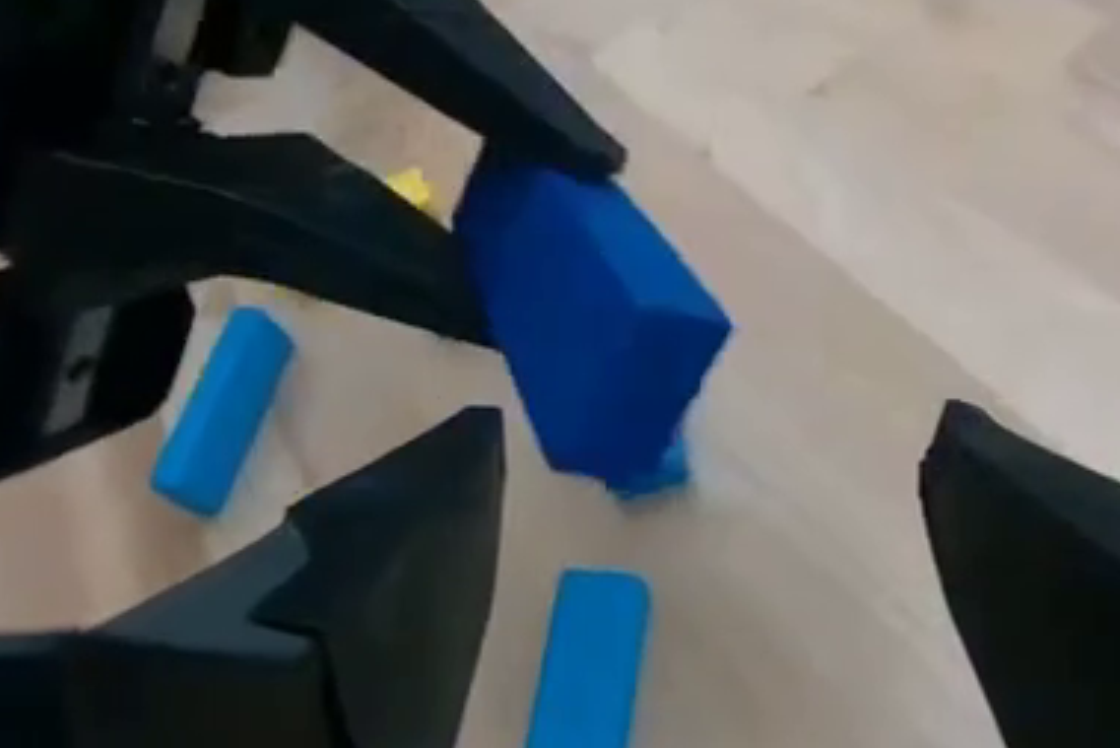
longest dimension the blue block @ (226, 412)
Approximately 7.6 cm

gripper aperture needed for the blue block @ (226, 412)?
Approximately 2.8 cm

